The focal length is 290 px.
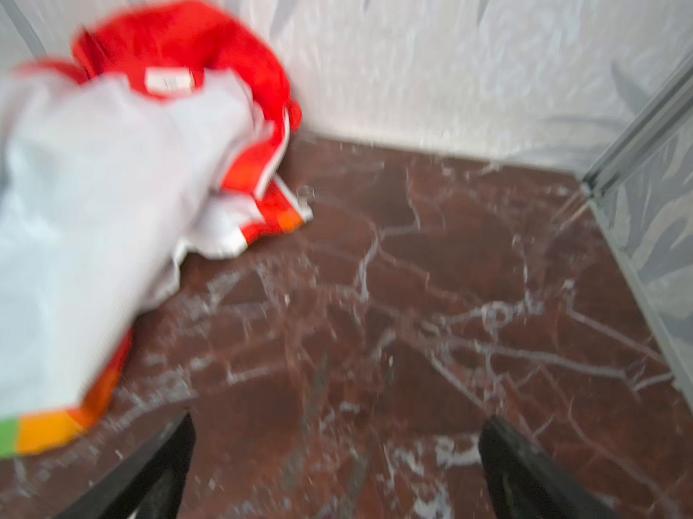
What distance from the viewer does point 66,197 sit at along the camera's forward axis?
0.271m

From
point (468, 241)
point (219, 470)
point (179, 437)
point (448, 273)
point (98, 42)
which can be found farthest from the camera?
point (98, 42)

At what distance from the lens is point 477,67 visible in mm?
364

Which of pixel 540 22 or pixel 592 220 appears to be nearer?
pixel 540 22

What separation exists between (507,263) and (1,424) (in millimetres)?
431

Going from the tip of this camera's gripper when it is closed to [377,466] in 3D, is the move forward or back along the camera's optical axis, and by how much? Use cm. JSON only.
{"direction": "forward", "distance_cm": 11.2}

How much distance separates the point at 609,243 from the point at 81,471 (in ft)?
1.697

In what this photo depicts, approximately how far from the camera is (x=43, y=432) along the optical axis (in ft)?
0.615

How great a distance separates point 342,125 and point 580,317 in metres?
0.358

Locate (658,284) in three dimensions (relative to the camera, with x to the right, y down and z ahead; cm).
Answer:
(36.0, 2.7, 35.7)

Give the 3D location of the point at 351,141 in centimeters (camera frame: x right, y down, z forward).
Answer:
(0.5, -15.2, 40.7)

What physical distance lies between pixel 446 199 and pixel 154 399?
345 mm

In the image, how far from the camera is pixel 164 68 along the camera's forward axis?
1.149 ft

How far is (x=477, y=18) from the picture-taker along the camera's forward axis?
32.9 cm

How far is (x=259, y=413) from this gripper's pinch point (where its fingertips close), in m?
0.147

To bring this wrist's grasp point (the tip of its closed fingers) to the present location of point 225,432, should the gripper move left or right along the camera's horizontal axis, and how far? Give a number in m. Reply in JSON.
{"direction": "left", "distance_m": 0.082}

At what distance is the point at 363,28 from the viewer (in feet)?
1.132

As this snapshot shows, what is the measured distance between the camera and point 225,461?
7.79 inches

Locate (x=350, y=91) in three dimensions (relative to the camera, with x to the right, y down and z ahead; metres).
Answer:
(0.004, -0.213, 0.399)

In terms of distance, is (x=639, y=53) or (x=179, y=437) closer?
(x=179, y=437)

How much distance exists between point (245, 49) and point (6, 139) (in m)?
0.261

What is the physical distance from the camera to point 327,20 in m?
0.343

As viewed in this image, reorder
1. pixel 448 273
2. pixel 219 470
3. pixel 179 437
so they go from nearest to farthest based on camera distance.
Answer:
pixel 179 437 < pixel 219 470 < pixel 448 273

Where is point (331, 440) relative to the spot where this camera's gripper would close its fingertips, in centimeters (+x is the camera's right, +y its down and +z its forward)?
(-0.6, 7.2, 11.8)

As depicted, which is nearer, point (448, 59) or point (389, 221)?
point (389, 221)

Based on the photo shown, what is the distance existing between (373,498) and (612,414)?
201 millimetres

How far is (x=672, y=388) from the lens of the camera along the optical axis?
257 millimetres
